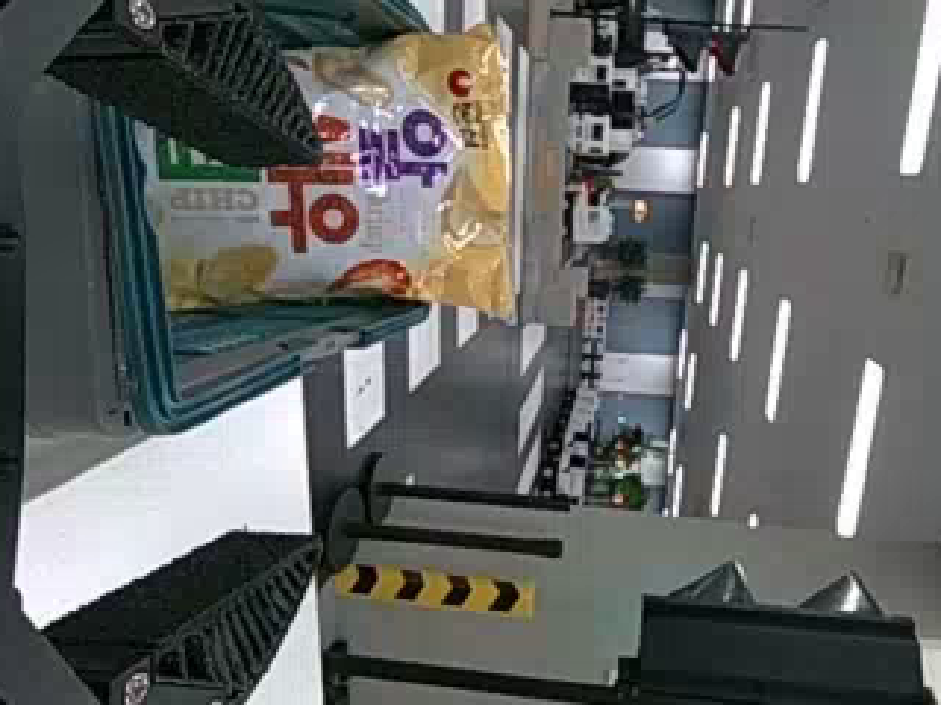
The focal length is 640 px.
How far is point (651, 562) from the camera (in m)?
2.749
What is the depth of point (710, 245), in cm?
1059.2
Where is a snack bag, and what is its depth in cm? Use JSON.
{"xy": [377, 221], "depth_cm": 38.0}
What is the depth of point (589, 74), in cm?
846.3
